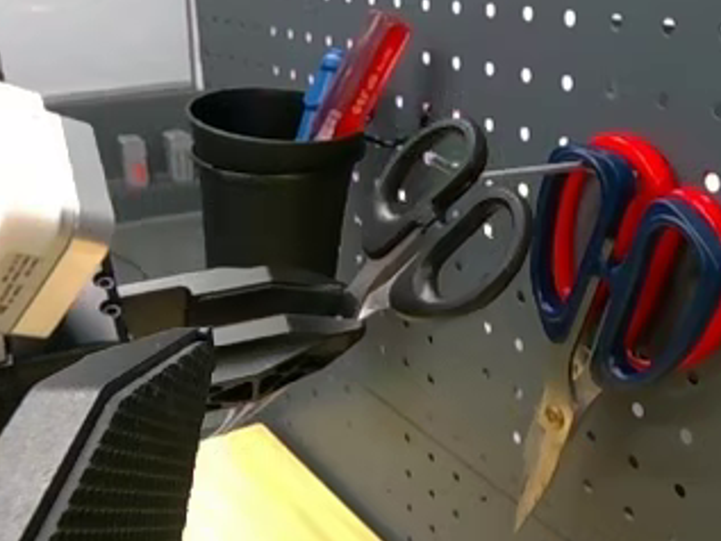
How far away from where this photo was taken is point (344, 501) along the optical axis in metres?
0.595

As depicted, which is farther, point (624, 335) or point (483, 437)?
point (483, 437)

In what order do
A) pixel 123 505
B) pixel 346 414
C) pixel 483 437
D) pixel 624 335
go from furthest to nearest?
pixel 346 414
pixel 483 437
pixel 624 335
pixel 123 505

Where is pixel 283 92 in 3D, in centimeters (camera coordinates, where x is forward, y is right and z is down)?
(43.1, -3.6, -8.5)

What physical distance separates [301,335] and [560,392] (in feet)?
0.395

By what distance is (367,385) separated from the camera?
530 millimetres

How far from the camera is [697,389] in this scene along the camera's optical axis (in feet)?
0.971

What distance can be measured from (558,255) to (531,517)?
0.148 m

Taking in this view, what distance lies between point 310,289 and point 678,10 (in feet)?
0.468

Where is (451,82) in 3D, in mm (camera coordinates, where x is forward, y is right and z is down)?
(382, 39, -80)

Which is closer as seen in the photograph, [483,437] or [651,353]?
[651,353]

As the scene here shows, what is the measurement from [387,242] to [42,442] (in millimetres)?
205

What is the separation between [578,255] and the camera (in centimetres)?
31.9

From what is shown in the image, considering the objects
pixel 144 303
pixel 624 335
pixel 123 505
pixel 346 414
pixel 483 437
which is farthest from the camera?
pixel 346 414

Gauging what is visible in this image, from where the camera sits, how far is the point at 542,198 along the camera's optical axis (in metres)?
0.312

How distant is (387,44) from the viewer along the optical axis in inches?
14.59

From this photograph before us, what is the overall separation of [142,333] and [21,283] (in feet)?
0.223

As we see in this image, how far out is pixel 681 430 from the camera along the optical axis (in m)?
0.308

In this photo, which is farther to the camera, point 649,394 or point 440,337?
point 440,337

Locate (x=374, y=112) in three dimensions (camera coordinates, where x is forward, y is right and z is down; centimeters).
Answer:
(44.1, 0.7, -7.7)

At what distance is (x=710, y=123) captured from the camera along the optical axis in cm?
26.8

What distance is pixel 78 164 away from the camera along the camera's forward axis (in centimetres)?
19.3

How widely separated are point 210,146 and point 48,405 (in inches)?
11.97
